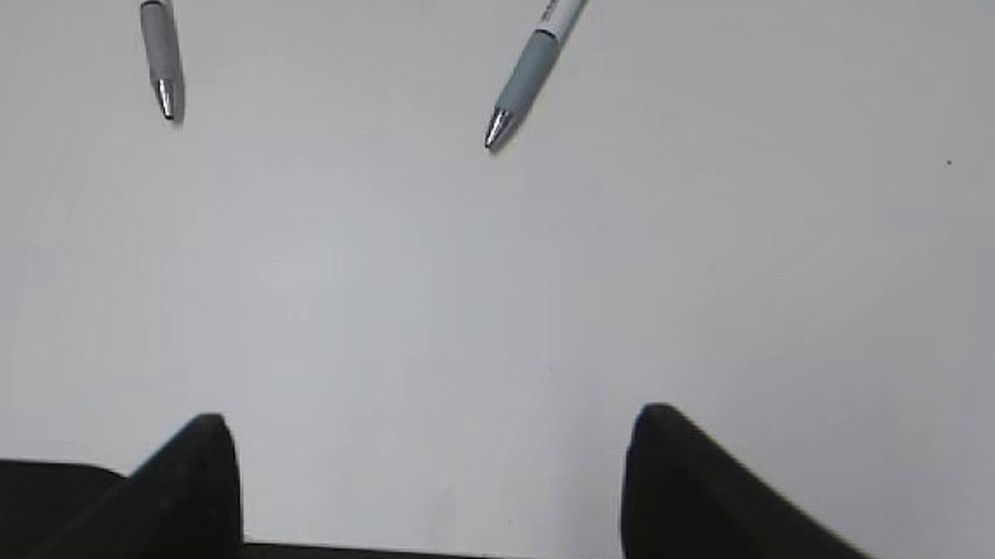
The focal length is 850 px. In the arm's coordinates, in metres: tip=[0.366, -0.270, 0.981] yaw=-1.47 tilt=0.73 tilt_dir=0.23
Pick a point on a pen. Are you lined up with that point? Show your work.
Pen: at (555, 23)
Spot straight below the gripper: (485, 526)
Gap right in the picture ≈ 0.034 m
Gap up in the picture ≈ 0.199 m
Picture right, in the arm's axes = (cos(yaw), sin(yaw)) = (cos(-1.47), sin(-1.47)) = (0.101, -0.995)
Picture up, in the arm's axes = (-sin(yaw), cos(yaw)) = (0.995, 0.101)
Move = gap right × picture right + gap up × picture up = 0.034 × (0.101, -0.995) + 0.199 × (0.995, 0.101) = (0.201, -0.014) m
New position = tip + move = (0.366, -0.270) + (0.201, -0.014) = (0.567, -0.284) m
Distance to move = √(0.201² + (-0.014)²) = 0.201 m
Lined up (within 0.02 m)? 0.201 ≥ 0.02, so no
